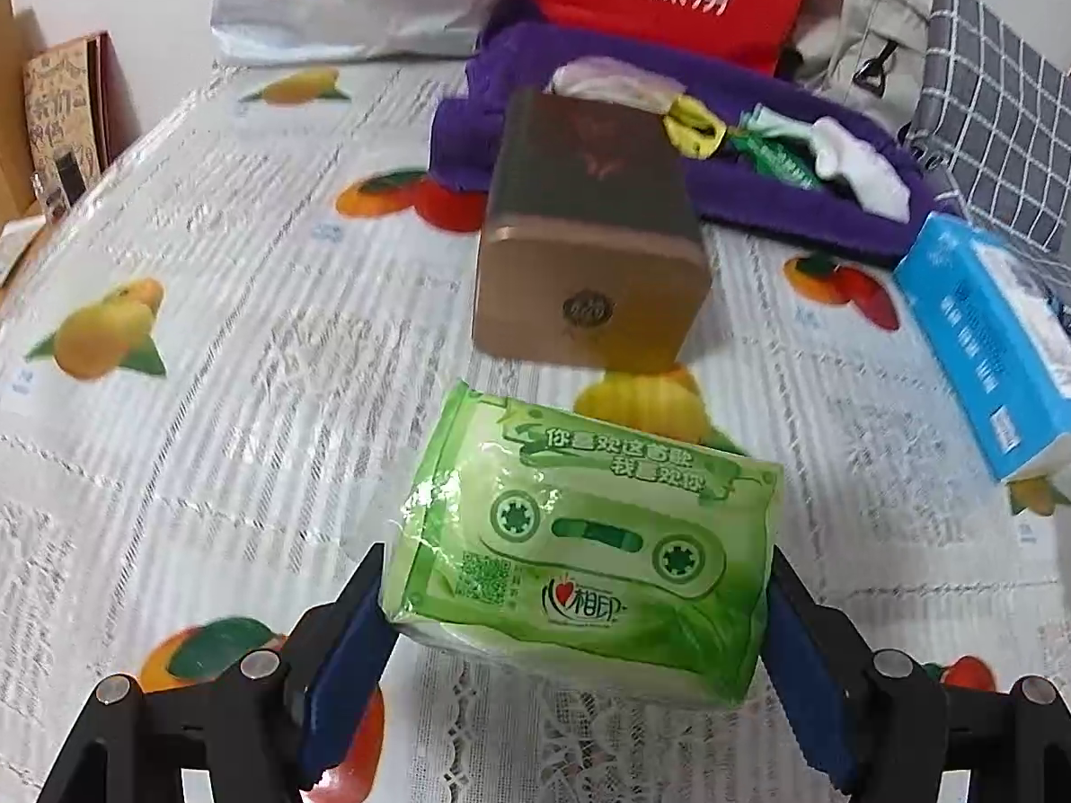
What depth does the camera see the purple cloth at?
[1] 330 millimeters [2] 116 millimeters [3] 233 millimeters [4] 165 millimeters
1
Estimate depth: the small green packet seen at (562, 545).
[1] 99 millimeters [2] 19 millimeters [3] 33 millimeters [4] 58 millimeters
1
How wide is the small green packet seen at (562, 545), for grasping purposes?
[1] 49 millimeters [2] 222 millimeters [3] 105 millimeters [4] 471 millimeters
1
